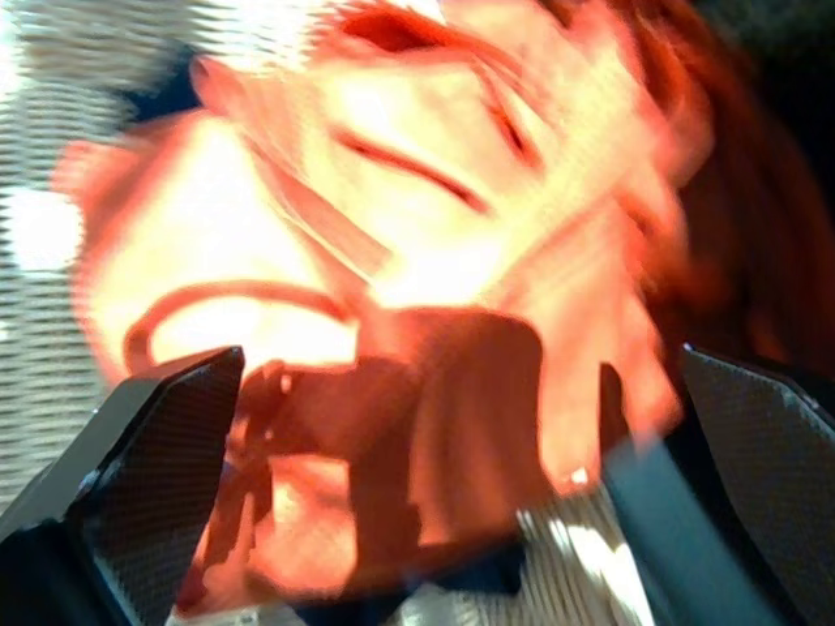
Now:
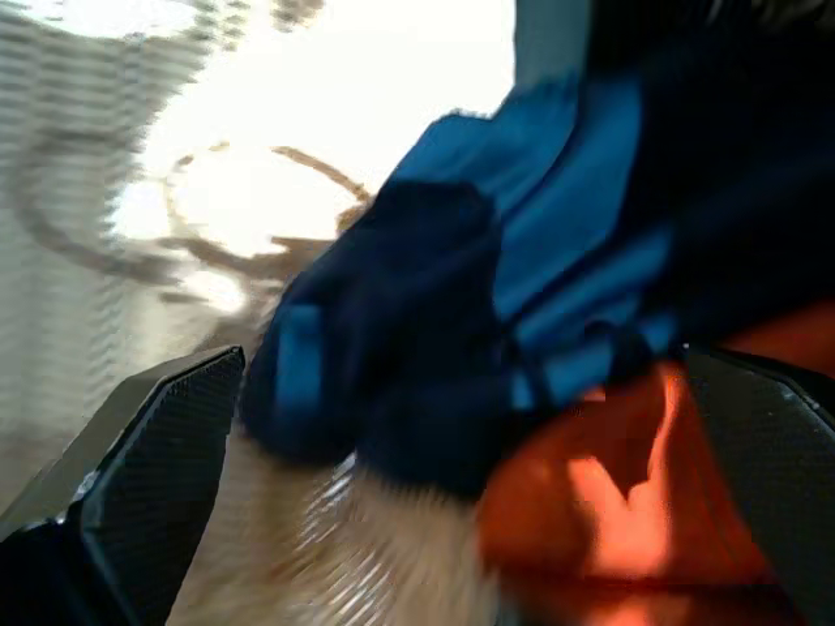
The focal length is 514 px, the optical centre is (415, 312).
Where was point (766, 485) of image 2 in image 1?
on the gripper
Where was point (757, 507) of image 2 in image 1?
on the gripper
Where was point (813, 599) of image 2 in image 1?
on the gripper
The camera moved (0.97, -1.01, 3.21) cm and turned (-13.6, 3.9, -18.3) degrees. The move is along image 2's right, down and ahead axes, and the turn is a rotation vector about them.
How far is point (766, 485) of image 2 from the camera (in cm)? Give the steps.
Match in image 1: it moves with the camera, so can't triangulate
Estimated depth ≈ 8.2 cm
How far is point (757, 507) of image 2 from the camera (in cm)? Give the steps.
Match in image 1: it moves with the camera, so can't triangulate
Estimated depth ≈ 8.4 cm
